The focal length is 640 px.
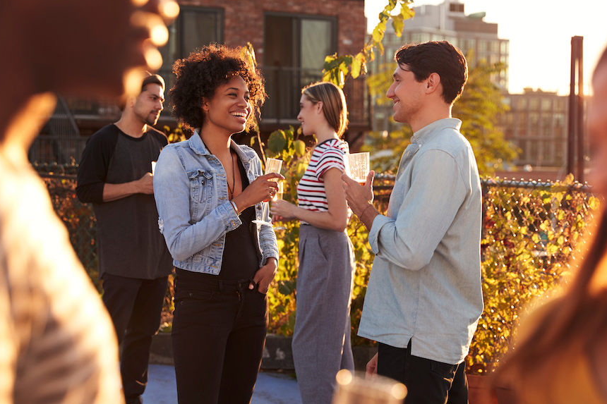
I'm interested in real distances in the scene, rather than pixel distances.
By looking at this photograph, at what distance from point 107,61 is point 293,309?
15.4 feet

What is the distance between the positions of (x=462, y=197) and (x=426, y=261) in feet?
0.95

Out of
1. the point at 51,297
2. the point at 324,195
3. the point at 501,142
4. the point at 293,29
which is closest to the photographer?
the point at 51,297

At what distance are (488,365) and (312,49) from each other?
1408 cm

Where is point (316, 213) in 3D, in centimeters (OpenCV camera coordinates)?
(8, 6, 368)

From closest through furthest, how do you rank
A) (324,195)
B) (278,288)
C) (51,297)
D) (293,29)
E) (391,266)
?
(51,297) < (391,266) < (324,195) < (278,288) < (293,29)

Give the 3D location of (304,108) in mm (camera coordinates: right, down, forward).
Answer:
(7, -593, 4059)

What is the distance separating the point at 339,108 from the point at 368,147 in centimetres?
1871

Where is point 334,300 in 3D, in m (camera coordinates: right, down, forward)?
(0.18, 0.57, 3.72)

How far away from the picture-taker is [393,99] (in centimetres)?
297

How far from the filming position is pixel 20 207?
2.48ft

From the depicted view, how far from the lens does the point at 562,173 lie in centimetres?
3921

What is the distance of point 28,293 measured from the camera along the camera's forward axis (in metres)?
0.75

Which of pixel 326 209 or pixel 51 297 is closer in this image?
pixel 51 297

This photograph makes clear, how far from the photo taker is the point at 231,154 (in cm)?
327

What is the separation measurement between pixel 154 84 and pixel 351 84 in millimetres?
13964

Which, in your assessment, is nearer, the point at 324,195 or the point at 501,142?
the point at 324,195

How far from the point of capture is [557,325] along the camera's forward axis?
118cm

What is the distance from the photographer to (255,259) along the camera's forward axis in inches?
119

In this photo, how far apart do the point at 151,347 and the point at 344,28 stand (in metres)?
13.3

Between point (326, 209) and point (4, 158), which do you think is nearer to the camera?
point (4, 158)

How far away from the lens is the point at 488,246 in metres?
4.57

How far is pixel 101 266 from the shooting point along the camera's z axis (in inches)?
164
